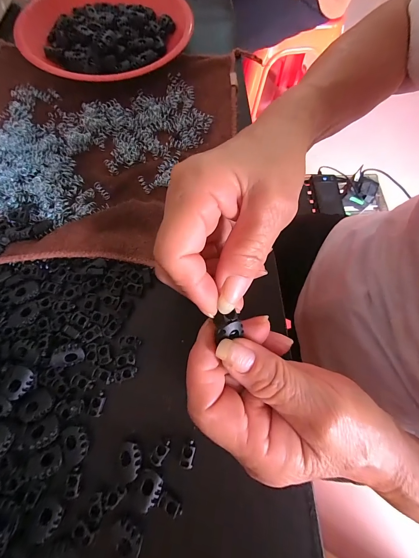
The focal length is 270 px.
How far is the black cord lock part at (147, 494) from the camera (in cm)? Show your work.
Edges: (153, 469), (142, 513)
True span ≈ 2.8 cm
Span in the image = √((153 - 142)² + (513 - 469)²) = 45 px
Distance from the camera = focal length · true span / span in the image = 270 · 2.8 / 45 = 16.8 cm
